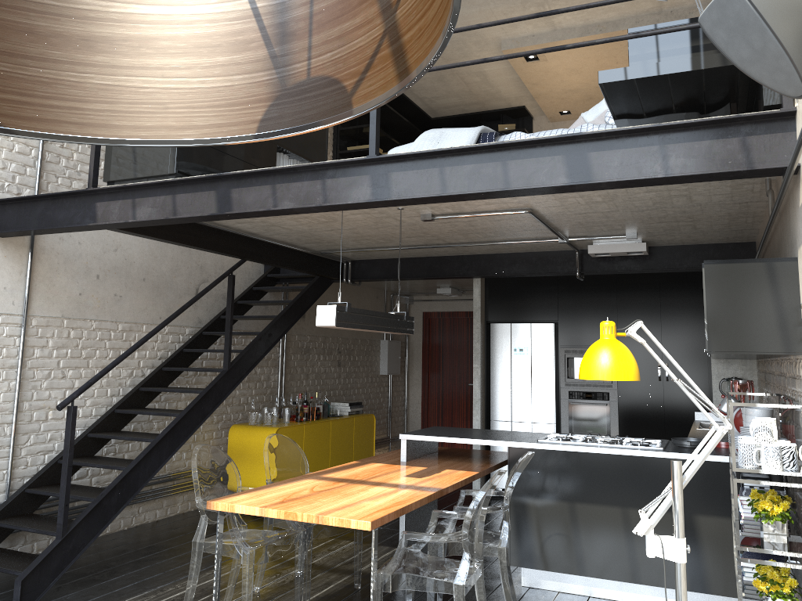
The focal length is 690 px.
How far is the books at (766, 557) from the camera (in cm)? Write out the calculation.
Edge pixels: (739, 554), (787, 559)
Actual size ≈ 25.1 cm
Apparent size = √((787 − 739)² + (559 − 554)²) = 48 px
Depth = focal length × actual size / apparent size = 690 × 25.1 / 48 = 360.8 cm
